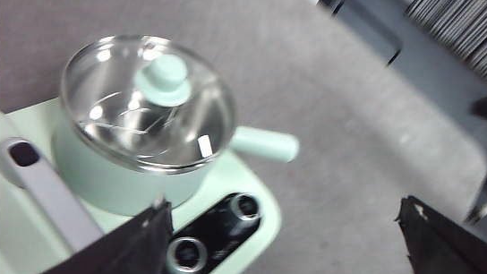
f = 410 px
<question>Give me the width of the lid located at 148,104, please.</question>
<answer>approx. 6.0 inches</answer>
